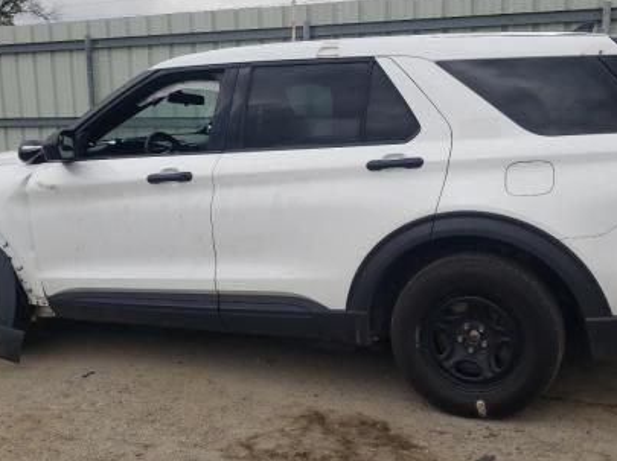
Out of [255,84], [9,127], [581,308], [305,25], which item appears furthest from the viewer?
[9,127]

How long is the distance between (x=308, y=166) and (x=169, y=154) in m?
0.86

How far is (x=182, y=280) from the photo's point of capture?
4393mm

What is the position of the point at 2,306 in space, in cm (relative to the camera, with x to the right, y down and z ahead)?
(-183, 46, 483)

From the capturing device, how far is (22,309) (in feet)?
16.0

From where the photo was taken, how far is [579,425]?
3.84 metres

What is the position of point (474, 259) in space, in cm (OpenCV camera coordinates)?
(78, 14, 374)

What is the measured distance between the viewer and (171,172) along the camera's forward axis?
171 inches

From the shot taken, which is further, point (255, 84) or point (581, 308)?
point (255, 84)

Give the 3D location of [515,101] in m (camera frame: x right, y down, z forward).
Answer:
(0.98, -0.61, 3.77)

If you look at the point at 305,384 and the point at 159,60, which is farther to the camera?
the point at 159,60

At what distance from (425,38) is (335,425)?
2015mm

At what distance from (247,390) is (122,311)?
0.86 m

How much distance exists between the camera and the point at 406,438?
3737 mm

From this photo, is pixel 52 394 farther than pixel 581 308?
Yes

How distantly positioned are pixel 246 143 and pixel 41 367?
1.94m

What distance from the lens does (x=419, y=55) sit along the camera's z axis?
4016mm

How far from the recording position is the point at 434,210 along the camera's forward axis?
3783 mm

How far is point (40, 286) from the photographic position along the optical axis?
4784 millimetres

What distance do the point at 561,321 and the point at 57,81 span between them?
32.9 ft

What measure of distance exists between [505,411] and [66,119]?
972 centimetres

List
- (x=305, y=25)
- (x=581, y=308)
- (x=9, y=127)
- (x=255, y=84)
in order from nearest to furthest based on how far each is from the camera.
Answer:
(x=581, y=308) < (x=255, y=84) < (x=305, y=25) < (x=9, y=127)

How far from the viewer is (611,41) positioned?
3.77 m
